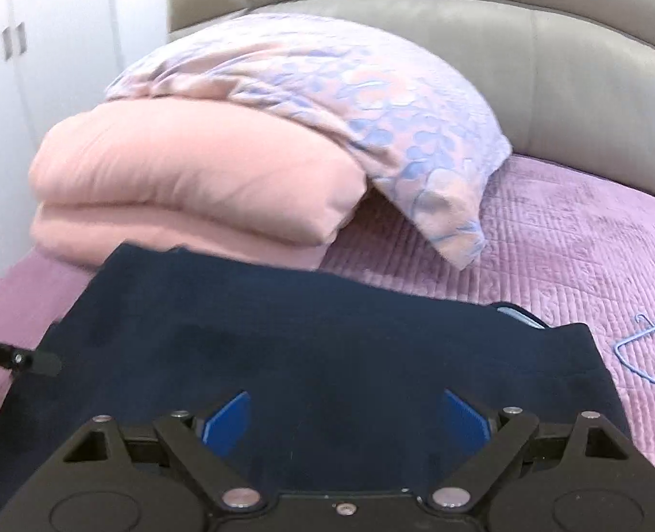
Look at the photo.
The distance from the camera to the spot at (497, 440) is 0.07 m.
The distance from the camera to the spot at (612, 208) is 0.49 m.
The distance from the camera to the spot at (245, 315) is 0.26 m.
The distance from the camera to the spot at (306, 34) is 0.40 m.
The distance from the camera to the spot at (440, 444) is 0.18 m.
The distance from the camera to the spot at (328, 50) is 0.38 m.
